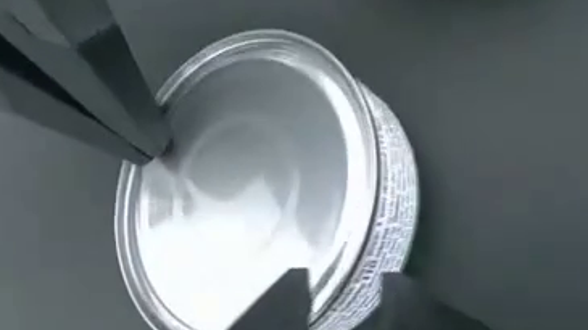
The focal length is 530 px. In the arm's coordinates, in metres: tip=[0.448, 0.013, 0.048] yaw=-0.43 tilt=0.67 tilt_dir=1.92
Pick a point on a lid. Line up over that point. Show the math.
Lid: pixel (240, 205)
Going straight down, the gripper lands at: (372, 284)
Gap right in the picture ≈ -0.039 m
Gap up in the picture ≈ 0.020 m
Picture right, in the arm's axes = (cos(yaw), sin(yaw)) = (cos(-0.43), sin(-0.43)) = (0.909, -0.417)
Picture up, in the arm's axes = (-sin(yaw), cos(yaw)) = (0.417, 0.909)
Move = gap right × picture right + gap up × picture up = -0.039 × (0.909, -0.417) + 0.020 × (0.417, 0.909) = (-0.027, 0.034) m
Target = tip + move = (0.448, 0.013) + (-0.027, 0.034) = (0.421, 0.047) m
Distance to move = √((-0.027)² + 0.034²) = 0.043 m
Already lined up (within 0.02 m)? 0.043 ≥ 0.02, so no
